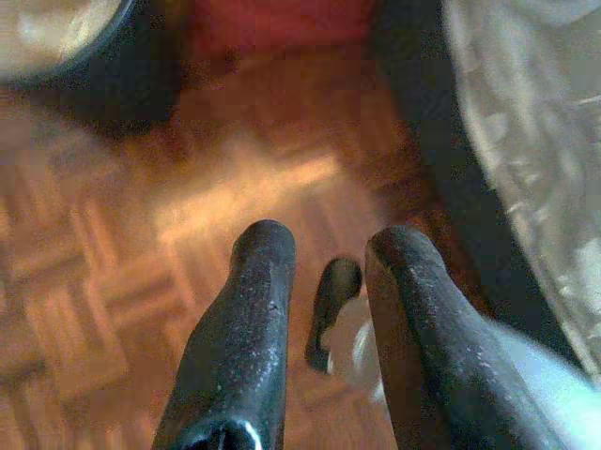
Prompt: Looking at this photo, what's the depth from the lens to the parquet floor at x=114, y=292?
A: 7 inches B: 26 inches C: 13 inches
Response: B

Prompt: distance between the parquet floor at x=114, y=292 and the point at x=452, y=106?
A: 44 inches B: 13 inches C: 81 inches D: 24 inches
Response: D

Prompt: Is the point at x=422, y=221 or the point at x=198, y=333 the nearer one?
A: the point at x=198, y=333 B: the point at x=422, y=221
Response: A

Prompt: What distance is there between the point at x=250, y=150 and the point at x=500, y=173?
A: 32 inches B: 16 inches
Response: B

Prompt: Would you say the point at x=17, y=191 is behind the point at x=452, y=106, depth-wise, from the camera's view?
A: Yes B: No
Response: A

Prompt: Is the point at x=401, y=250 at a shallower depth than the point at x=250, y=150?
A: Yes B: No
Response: A

